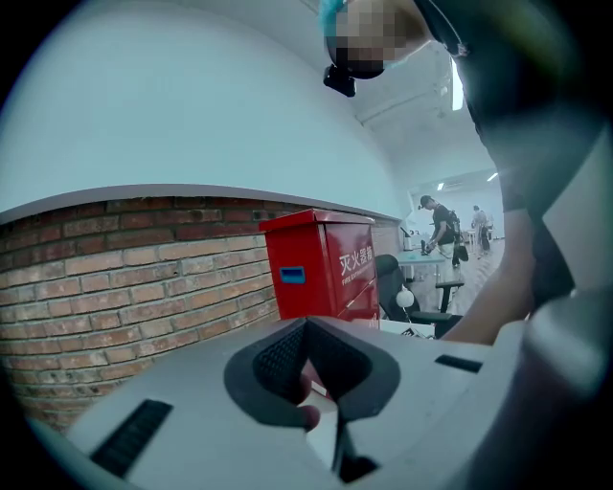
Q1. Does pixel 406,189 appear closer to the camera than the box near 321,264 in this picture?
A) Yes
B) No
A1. B) No

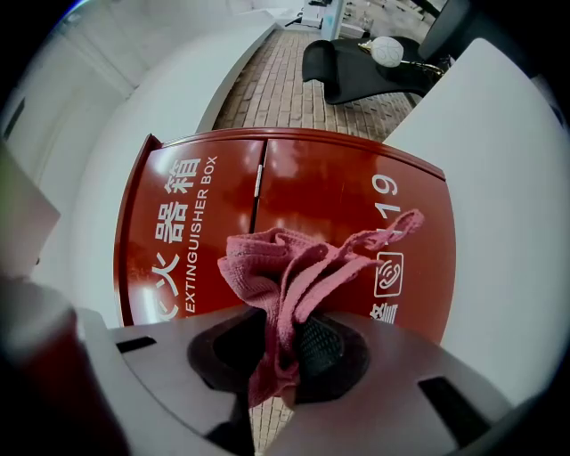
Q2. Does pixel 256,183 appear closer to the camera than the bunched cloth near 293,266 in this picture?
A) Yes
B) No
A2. B) No

